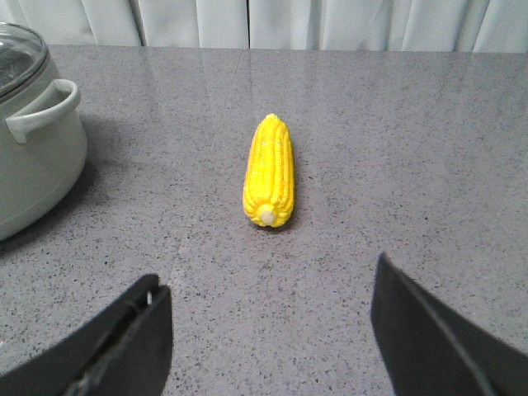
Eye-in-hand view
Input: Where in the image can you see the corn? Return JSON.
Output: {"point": [270, 171]}
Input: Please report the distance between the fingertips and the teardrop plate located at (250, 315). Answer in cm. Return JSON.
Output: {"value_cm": null}
